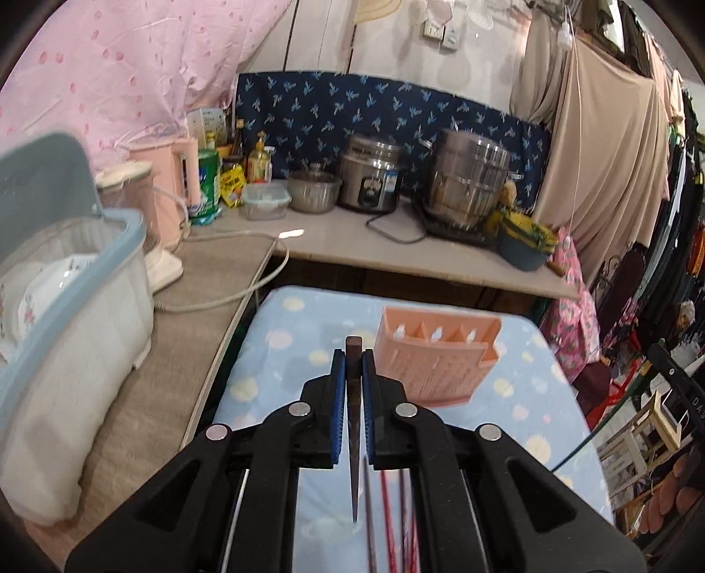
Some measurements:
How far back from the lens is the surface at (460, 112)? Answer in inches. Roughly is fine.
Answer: Depth: 36 inches.
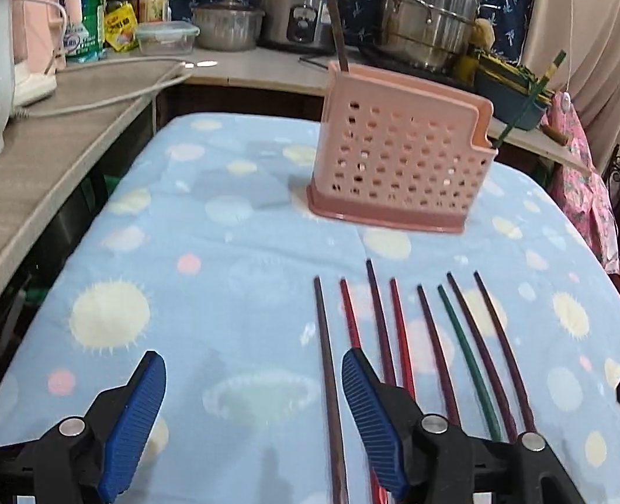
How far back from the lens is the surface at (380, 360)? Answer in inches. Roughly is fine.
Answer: Depth: 10 inches.
